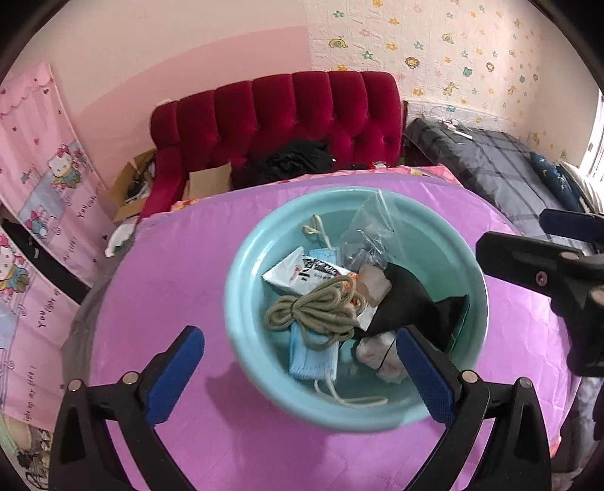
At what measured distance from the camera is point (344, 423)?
0.460ft

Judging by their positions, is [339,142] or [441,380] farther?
[339,142]

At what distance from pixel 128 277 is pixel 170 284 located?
104 millimetres

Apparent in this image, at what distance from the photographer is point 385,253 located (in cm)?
25.9

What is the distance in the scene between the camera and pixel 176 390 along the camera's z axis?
0.08 m

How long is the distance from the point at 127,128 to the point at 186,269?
47.53 inches

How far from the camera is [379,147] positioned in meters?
1.03

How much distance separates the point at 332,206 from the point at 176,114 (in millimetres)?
1022

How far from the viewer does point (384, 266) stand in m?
0.26

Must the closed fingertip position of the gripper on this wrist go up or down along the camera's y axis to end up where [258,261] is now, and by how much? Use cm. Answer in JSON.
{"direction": "up", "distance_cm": 3.5}

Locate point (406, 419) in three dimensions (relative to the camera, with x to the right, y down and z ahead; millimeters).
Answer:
(83, 121, 133)

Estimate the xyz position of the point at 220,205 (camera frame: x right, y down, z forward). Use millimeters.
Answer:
(-150, -109, 425)

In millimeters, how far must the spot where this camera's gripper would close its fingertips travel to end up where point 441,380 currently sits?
85

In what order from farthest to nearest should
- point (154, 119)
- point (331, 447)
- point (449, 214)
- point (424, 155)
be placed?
point (424, 155), point (154, 119), point (449, 214), point (331, 447)

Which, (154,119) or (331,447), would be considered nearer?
(331,447)

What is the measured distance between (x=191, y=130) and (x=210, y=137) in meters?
0.10

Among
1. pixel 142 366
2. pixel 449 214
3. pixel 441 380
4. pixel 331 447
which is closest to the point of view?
pixel 441 380

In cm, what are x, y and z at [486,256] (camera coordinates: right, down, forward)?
(8.1, -0.2, 7.6)

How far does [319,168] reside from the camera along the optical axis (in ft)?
2.91

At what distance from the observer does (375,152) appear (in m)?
1.04

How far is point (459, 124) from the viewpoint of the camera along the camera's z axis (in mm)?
1027

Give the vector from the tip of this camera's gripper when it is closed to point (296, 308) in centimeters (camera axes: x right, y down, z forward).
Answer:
(-0.1, 1.3, 10.0)

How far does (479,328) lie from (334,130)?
105.2cm

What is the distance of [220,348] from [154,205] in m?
0.79

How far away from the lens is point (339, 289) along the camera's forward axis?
0.741 ft

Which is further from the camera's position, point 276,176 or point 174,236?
point 276,176

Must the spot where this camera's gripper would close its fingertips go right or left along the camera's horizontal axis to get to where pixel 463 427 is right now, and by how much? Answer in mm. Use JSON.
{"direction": "right", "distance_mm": 50}
